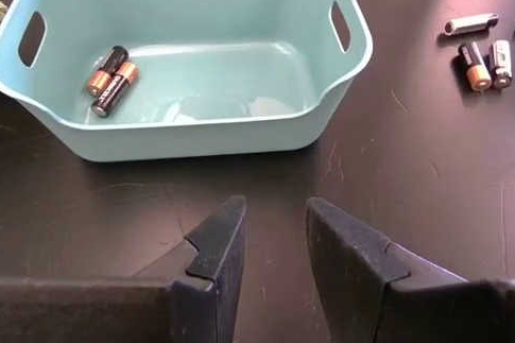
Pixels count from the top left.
(1) Which is nearer the gripper, the silver battery at (474, 23) or the lighter teal tray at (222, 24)? Format: JSON
Solution: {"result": "lighter teal tray"}
